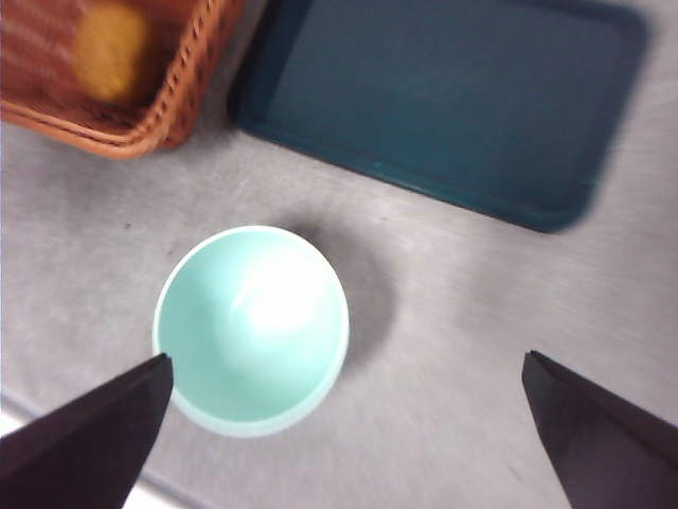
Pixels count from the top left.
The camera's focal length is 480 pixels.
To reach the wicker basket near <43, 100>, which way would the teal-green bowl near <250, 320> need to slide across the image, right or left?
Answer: left
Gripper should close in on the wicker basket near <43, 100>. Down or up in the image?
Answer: up
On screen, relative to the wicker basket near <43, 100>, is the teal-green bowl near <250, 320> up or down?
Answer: down
